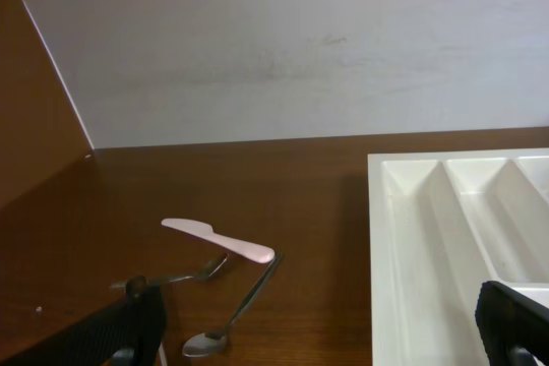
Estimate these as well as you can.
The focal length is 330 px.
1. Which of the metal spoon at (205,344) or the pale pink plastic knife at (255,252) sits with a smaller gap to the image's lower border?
the metal spoon
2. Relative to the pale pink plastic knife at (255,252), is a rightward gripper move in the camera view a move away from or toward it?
away from
